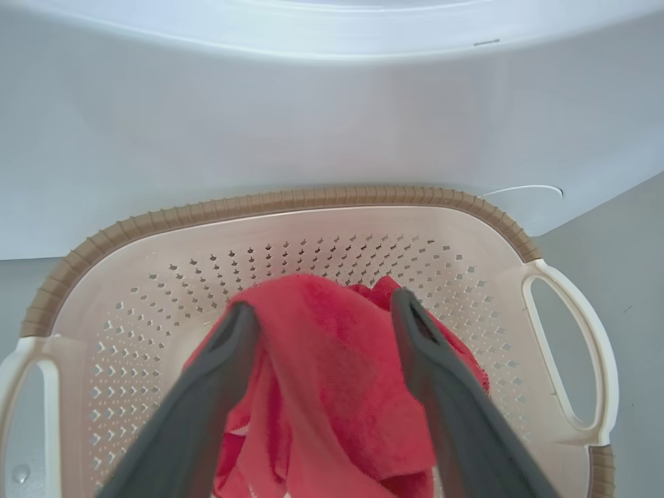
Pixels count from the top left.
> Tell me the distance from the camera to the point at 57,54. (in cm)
Approx. 9.8 centimetres
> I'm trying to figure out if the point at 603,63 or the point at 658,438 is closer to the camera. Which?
The point at 603,63
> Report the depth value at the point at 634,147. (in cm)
Approx. 21.9 centimetres
